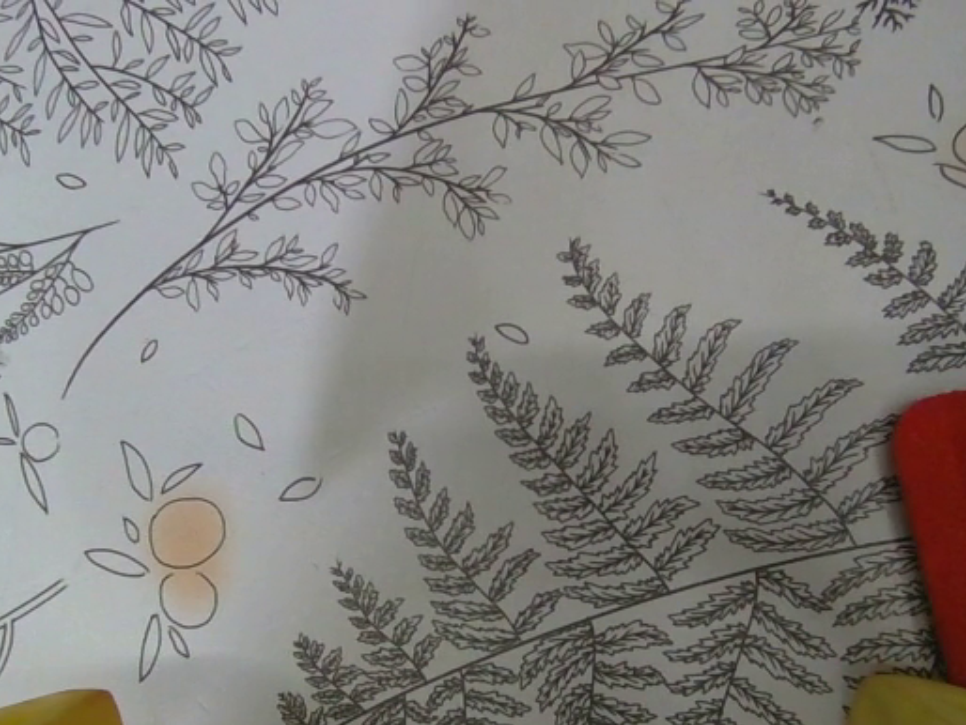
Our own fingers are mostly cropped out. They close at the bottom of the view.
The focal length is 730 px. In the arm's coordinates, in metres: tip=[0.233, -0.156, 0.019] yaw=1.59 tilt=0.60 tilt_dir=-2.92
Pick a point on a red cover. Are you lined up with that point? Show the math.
Red cover: pixel (951, 436)
Spot straight below the gripper: (494, 705)
Gap right in the picture ≈ 0.059 m
Gap up in the picture ≈ 0.034 m
Picture right, in the arm's axes = (cos(yaw), sin(yaw)) = (cos(1.59), sin(1.59)) = (-0.019, 1.000)
Picture up, in the arm's axes = (-sin(yaw), cos(yaw)) = (-1.000, -0.019)
Move = gap right * picture right + gap up * picture up = 0.059 * (-0.019, 1.000) + 0.034 * (-1.000, -0.019) = (-0.035, 0.058) m
New position = tip + move = (0.233, -0.156) + (-0.035, 0.058) = (0.198, -0.098) m
Length of the move = sqrt((-0.035)^2 + 0.058^2) = 0.068 m
Lined up (within 0.02 m)? 0.068 >= 0.02, so no
